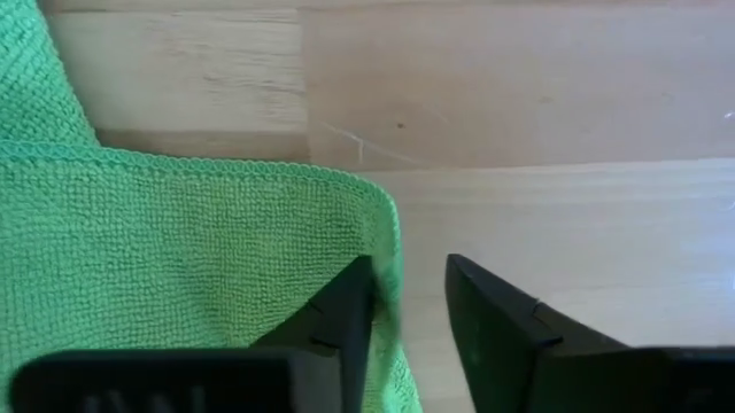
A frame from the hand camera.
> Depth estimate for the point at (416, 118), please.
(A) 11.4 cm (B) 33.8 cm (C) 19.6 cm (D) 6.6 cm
A
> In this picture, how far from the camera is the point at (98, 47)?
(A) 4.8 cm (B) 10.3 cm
B
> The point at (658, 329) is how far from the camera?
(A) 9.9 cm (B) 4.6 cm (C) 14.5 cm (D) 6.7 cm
C
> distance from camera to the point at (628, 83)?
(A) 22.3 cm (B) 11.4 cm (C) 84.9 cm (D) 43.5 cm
B
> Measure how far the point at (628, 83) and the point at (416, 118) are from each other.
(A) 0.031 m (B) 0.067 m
B
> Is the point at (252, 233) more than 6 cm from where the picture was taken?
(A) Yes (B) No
A
